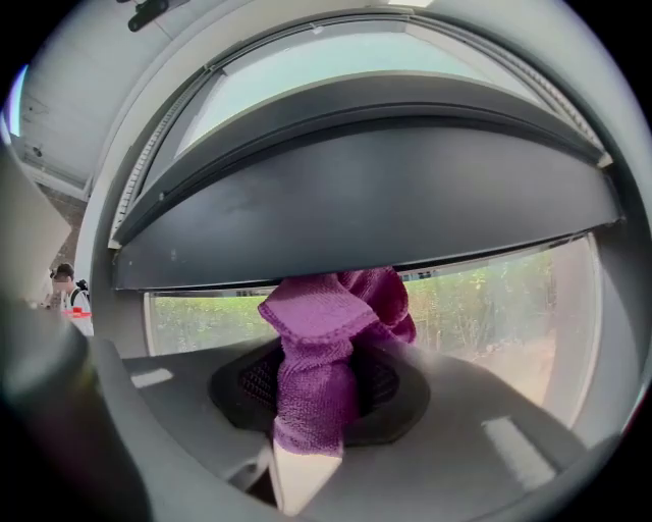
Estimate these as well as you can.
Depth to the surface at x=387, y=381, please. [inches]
2.6 in
